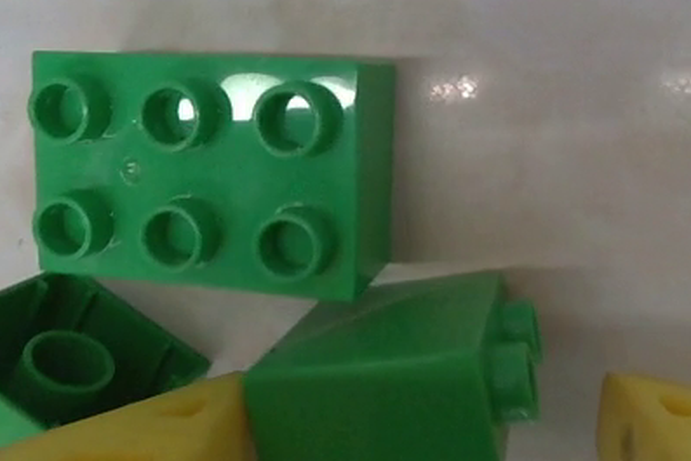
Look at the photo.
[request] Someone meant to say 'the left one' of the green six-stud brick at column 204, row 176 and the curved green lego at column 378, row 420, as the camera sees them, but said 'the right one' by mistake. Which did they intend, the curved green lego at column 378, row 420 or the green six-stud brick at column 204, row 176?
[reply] the green six-stud brick
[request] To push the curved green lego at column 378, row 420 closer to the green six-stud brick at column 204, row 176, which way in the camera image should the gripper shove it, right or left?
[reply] left
